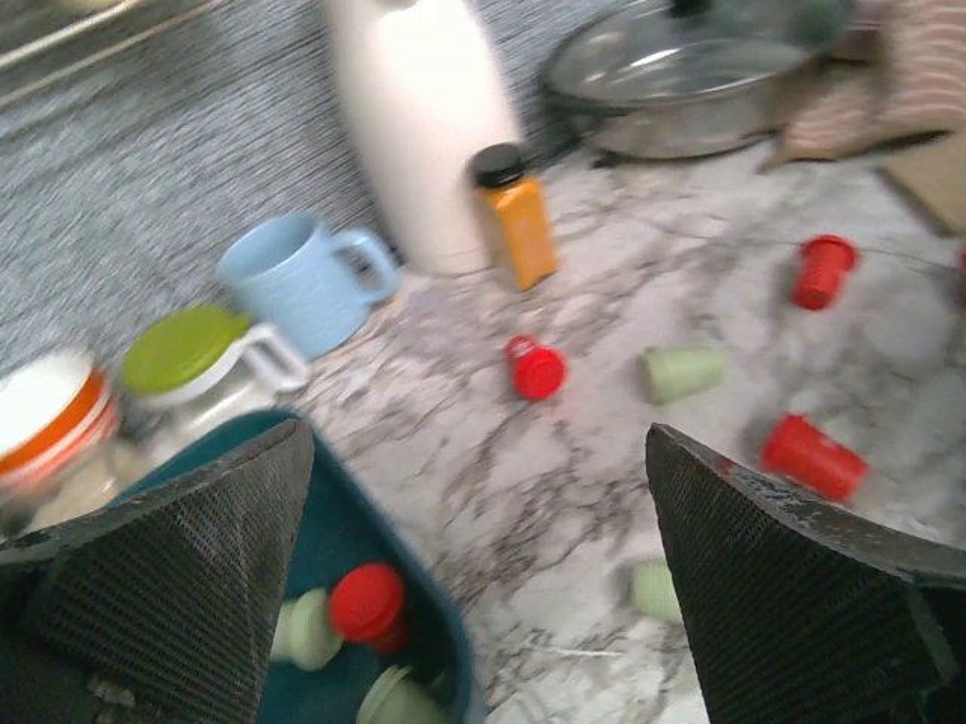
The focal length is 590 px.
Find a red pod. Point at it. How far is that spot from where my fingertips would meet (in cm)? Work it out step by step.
Where the fingertips would meet: pixel (457, 435), depth ~ 15.0 cm
Red pod: pixel (830, 257), depth ~ 37.4 cm
Forward = object depth - fingertip depth = 37.4 - 15.0 = 22.4 cm
Right of the fingertips ~ 22.8 cm
Down from the fingertips ~ -8.6 cm
Total distance = sqrt(forward**2 + right**2 + down**2) = sqrt(22.4**2 + 22.8**2 + (-8.6)**2) = 33.1 cm
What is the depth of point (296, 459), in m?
0.141
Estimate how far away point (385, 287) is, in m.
0.468
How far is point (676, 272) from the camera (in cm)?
44.6
